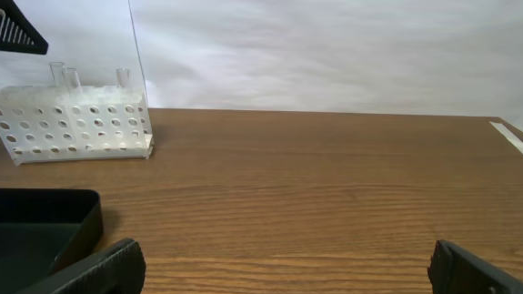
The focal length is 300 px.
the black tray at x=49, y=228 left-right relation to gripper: left
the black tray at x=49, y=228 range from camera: 12.6 inches
